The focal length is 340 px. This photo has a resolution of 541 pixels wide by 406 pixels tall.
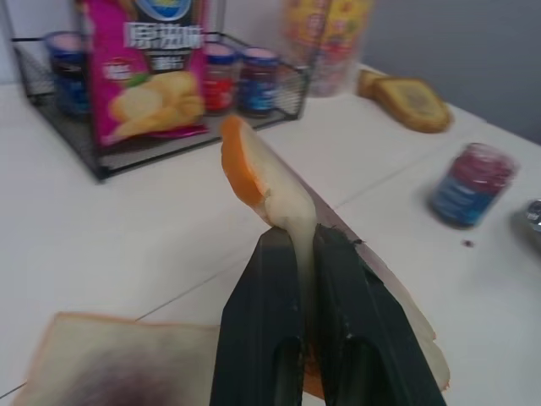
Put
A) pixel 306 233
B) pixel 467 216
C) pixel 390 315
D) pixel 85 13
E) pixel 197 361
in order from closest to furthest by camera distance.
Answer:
1. pixel 390 315
2. pixel 306 233
3. pixel 197 361
4. pixel 85 13
5. pixel 467 216

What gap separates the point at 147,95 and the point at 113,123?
0.043 metres

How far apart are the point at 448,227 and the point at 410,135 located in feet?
0.764

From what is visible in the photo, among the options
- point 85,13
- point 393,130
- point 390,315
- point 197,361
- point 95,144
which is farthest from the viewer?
point 393,130

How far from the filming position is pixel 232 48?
43.6 cm

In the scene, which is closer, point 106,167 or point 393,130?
point 106,167

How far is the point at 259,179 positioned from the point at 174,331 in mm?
150

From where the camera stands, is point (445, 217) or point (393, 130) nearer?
point (445, 217)

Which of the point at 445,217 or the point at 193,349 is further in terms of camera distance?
the point at 445,217

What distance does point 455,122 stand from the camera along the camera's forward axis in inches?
25.02

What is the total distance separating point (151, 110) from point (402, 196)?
11.52 inches

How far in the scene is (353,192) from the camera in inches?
15.04

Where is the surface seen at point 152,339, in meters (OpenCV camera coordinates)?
(-0.070, 0.080, 0.200)

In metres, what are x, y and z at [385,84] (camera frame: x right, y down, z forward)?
(0.211, -0.225, 0.604)

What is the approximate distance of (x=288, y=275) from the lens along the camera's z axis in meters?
0.070

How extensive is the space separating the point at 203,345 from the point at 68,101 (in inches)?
12.15

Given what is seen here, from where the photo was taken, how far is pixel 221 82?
1.432 ft

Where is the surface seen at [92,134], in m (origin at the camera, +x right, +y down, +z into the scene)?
(-0.160, -0.066, 0.300)

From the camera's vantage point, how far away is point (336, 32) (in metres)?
0.531

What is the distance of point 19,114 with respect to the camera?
1.213 ft

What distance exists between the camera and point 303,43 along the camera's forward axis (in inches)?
21.12

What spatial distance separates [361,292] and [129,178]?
30.6 centimetres

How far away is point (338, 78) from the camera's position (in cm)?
59.9
